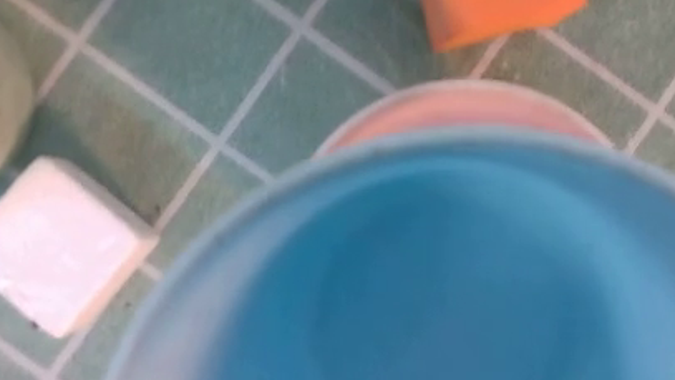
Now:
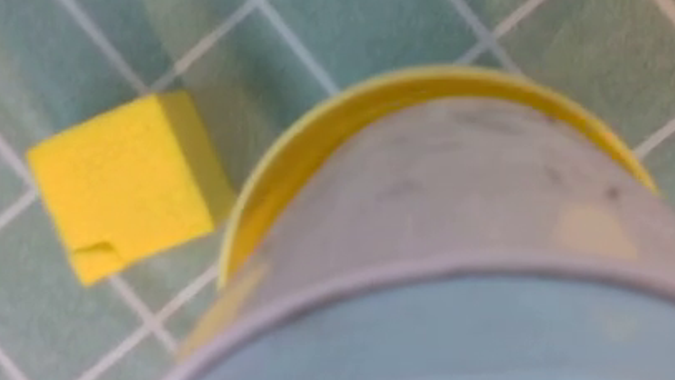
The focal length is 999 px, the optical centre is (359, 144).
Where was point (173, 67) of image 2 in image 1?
out of view
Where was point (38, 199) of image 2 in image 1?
out of view
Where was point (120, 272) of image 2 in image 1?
out of view
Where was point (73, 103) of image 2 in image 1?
out of view
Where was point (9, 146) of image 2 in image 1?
out of view
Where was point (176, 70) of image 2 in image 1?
out of view
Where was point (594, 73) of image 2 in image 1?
out of view
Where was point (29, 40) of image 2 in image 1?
out of view
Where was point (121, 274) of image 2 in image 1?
out of view
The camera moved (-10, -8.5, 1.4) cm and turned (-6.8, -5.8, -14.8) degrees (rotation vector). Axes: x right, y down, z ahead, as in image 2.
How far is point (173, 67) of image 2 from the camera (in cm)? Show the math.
Same point in image 1: out of view, so can't triangulate
Depth by eye ≈ 26.4 cm
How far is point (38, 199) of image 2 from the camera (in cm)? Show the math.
Same point in image 1: out of view, so can't triangulate
Depth by eye ≈ 27.1 cm
